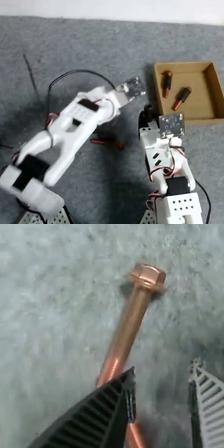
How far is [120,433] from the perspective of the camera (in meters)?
0.109

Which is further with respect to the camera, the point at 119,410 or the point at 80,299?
the point at 80,299

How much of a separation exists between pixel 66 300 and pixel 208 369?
3.45 inches

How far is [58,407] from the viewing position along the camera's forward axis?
185mm

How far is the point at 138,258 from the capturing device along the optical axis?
0.545 feet

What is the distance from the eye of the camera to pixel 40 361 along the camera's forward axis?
0.193 metres

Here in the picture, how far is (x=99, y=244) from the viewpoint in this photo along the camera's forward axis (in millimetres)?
178

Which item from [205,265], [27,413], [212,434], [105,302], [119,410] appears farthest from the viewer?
[27,413]

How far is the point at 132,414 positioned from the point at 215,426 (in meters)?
0.044

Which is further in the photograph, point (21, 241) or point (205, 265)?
point (21, 241)

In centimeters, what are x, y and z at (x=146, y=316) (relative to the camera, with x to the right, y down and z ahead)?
(1.7, -1.0, 16.2)

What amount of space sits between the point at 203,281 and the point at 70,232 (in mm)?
83

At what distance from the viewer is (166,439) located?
15.4 centimetres

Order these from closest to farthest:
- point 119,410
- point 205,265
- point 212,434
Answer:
point 212,434, point 119,410, point 205,265

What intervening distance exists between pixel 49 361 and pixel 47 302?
3.4 cm

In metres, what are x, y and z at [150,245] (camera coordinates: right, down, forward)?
(0.020, -0.046, 0.163)

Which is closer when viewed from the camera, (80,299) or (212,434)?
(212,434)

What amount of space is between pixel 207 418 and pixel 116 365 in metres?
0.083

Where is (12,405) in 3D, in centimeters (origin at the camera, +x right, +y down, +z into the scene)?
(-5.8, 4.1, 20.1)

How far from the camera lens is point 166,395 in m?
0.155

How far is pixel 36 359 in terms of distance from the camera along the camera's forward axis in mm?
194

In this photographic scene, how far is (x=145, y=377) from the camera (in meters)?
0.161

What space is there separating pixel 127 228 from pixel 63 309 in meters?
0.057
